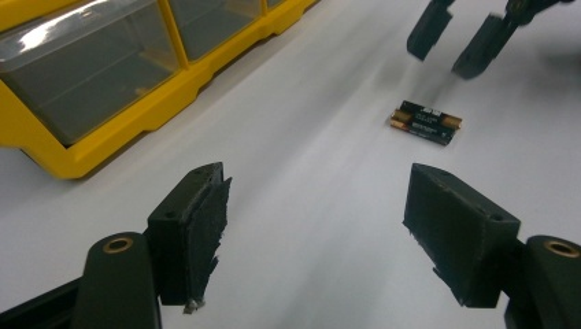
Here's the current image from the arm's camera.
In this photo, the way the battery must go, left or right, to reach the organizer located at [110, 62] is left.
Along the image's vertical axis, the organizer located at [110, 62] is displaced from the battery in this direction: up.
